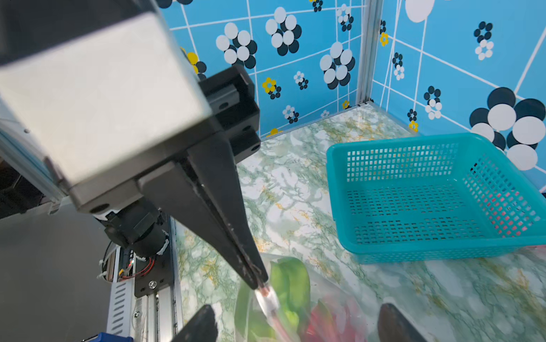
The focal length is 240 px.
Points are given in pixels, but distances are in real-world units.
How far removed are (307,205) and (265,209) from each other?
0.333 feet

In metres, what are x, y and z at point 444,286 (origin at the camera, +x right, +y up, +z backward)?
(0.306, -0.193, -0.392)

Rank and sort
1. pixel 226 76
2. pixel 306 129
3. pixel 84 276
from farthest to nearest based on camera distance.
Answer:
pixel 306 129
pixel 84 276
pixel 226 76

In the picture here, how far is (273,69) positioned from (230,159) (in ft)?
2.176

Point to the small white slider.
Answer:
(271,300)

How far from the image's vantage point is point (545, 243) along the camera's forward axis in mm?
318

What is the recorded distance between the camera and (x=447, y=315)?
36.1 cm

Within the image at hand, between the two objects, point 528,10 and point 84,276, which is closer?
point 528,10

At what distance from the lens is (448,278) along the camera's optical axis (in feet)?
1.313

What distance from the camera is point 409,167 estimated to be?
0.554 metres

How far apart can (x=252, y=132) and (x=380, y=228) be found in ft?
1.384

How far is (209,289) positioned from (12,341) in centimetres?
34.0

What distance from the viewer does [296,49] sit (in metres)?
0.721

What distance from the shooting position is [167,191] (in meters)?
0.119

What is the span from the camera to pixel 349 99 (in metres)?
0.888

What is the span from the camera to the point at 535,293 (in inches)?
14.18

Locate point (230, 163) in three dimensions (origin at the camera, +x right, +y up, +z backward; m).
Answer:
(-0.022, 0.004, -0.128)

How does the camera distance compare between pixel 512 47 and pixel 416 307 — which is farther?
pixel 512 47
